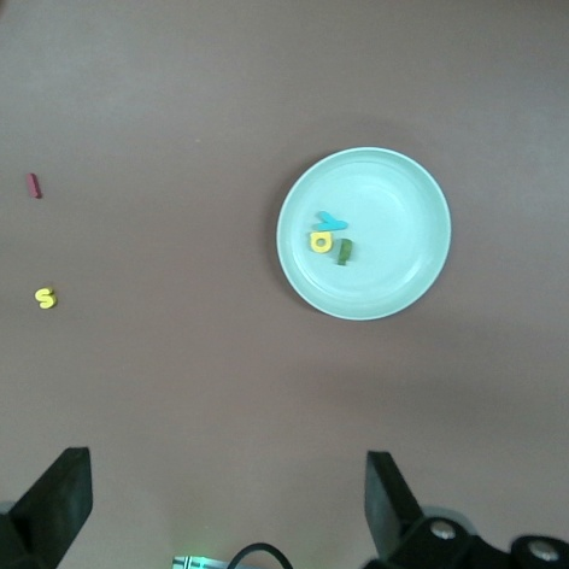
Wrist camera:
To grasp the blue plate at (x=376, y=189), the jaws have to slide right.
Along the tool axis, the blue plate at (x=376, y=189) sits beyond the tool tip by 15.5 in.
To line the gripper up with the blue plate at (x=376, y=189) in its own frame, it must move 5.2 in up.
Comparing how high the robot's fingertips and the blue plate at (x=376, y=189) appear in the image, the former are lower.
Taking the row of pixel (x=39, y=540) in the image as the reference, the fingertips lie above it.
